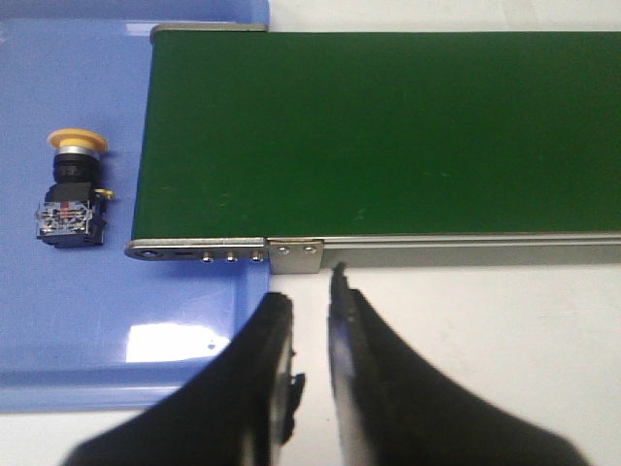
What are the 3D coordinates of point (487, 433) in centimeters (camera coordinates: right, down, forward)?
(2.2, 2.8, 6.1)

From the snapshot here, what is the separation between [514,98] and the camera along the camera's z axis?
12.50 inches

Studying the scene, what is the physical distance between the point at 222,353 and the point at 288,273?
0.248m

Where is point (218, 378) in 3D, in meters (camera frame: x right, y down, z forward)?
(-0.015, 0.027, 0.077)

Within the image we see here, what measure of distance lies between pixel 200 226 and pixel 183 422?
0.217 metres

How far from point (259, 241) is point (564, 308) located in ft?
0.744

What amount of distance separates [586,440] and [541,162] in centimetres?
18.3

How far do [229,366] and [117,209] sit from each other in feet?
0.968

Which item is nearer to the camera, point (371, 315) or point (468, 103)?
point (371, 315)

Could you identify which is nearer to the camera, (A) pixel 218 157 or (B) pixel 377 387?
(B) pixel 377 387

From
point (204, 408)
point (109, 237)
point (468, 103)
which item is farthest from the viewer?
point (109, 237)

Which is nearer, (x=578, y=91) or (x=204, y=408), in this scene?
(x=204, y=408)

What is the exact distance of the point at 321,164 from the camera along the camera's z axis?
0.963ft

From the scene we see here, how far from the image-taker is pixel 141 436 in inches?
2.40

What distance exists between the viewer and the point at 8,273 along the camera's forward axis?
0.325m

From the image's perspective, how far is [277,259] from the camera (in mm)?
300

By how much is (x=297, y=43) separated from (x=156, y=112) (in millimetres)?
106

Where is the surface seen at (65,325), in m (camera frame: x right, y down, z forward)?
(-0.161, 0.075, 0.314)

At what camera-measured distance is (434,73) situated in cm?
32.2

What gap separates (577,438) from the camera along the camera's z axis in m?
0.312

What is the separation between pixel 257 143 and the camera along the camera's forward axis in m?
0.298

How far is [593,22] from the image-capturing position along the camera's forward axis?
0.439 metres

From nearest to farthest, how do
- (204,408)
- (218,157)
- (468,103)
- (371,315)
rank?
(204,408) < (371,315) < (218,157) < (468,103)
